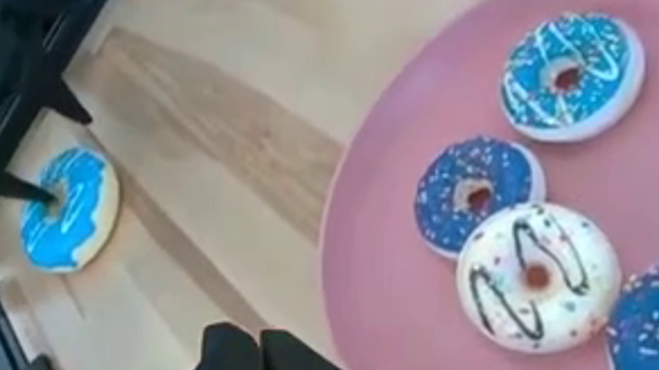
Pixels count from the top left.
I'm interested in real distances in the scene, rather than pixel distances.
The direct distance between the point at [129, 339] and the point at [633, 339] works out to 0.268 meters.
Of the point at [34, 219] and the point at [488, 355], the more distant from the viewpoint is the point at [34, 219].
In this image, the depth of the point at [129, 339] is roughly 0.406 meters.
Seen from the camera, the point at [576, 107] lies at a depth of 0.282 meters.
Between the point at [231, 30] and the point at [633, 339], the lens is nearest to the point at [633, 339].
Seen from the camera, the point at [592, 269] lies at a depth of 0.252 meters.
